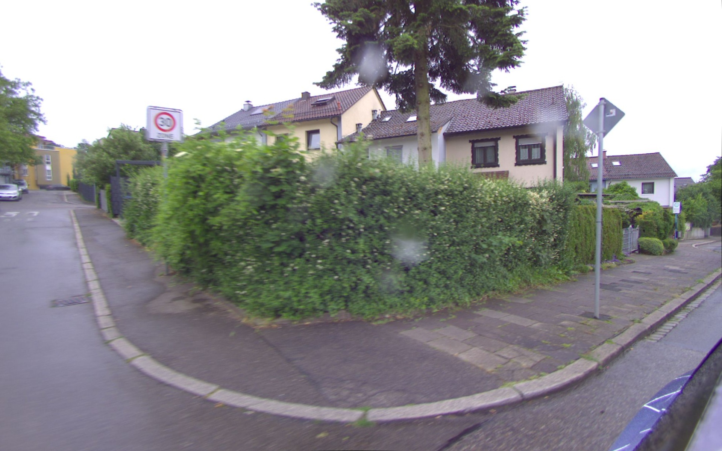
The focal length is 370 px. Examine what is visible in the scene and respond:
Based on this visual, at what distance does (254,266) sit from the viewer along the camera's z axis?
513 centimetres

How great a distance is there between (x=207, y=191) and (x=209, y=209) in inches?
13.0

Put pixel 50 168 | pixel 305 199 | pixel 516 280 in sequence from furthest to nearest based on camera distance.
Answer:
1. pixel 50 168
2. pixel 516 280
3. pixel 305 199

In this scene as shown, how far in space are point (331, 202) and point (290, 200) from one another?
1.86ft

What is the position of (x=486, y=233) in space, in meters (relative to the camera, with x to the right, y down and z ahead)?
(2.42, 0.23, 6.94)

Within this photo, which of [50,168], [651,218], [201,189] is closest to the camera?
[201,189]

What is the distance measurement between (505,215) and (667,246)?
13918mm

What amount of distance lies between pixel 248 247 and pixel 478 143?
1850 centimetres

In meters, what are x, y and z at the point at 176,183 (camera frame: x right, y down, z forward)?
(-2.56, -0.52, 5.33)

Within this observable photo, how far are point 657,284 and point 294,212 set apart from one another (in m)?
8.39

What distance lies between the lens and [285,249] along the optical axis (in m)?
5.02

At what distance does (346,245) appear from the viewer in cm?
514

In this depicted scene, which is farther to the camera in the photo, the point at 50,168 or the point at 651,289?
the point at 50,168

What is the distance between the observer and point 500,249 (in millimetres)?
7176

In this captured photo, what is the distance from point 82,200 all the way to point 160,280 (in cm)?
3941

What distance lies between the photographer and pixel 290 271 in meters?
5.07

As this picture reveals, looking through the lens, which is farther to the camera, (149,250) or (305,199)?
(149,250)

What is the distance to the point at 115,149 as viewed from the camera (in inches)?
805

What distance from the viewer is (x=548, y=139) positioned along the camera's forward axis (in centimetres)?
1936

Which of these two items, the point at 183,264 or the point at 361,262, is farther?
the point at 183,264

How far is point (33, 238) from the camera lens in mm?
12476

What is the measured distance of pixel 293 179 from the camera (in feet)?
16.6

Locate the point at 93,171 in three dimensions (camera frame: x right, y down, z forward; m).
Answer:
(-12.98, -2.37, 18.47)
